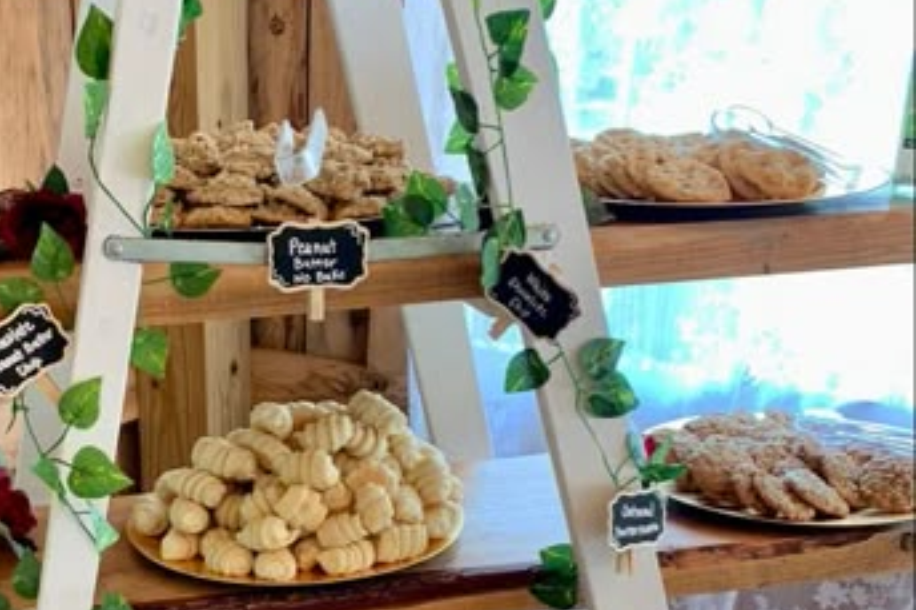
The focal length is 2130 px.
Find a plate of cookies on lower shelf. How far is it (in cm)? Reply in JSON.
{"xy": [302, 499], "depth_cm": 190.4}
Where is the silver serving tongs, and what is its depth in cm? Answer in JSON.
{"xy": [786, 142], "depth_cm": 187.3}
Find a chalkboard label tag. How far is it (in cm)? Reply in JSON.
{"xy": [17, 350], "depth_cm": 168.8}
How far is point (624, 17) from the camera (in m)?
2.435
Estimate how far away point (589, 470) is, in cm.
182.7
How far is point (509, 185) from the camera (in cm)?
173.2
